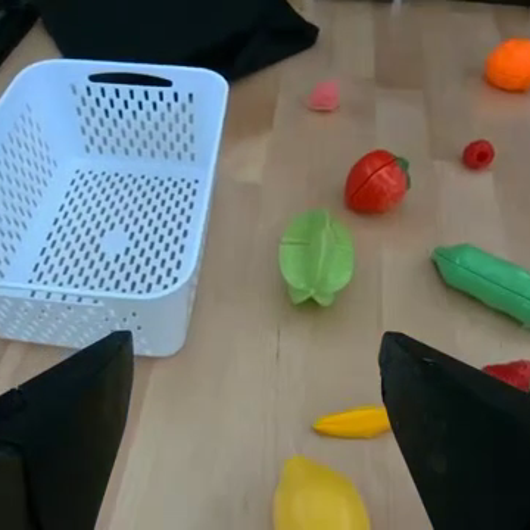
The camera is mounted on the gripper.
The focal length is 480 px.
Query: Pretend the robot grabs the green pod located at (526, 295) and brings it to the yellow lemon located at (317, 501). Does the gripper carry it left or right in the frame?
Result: left
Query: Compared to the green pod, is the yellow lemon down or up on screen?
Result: down
